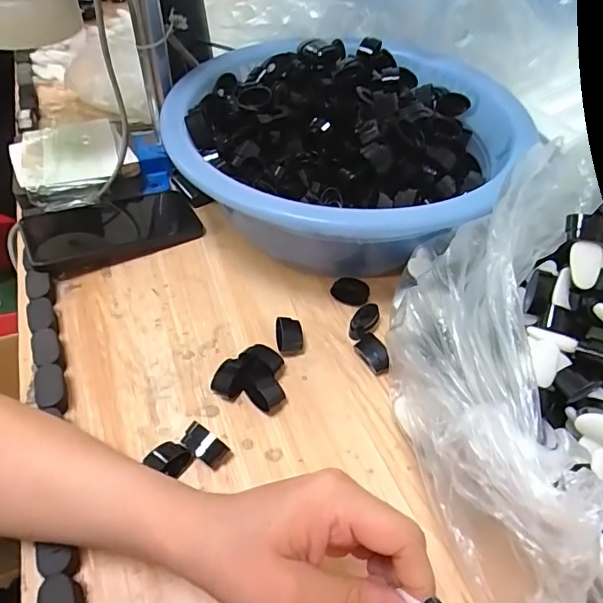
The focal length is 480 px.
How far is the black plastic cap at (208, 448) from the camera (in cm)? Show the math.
Edge pixels: (185, 431), (224, 460)
Physical span ≈ 3.4 cm
Apparent span = sqrt((224 - 185)^2 + (460 - 431)^2) = 49 px
Distance = focal length * physical span / apparent span = 480 * 3.4 / 49 = 33.3 cm
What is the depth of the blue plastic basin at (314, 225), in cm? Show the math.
Edge pixels: (161, 114), (537, 141)
Physical span ≈ 39.2 cm
Apparent span = sqrt((537 - 161)^2 + (141 - 114)^2) = 377 px
Distance = focal length * physical span / apparent span = 480 * 39.2 / 377 = 49.9 cm
